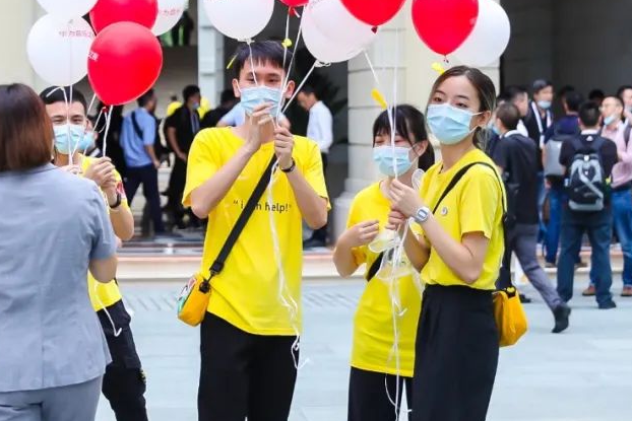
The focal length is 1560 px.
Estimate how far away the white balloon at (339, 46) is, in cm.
577.3
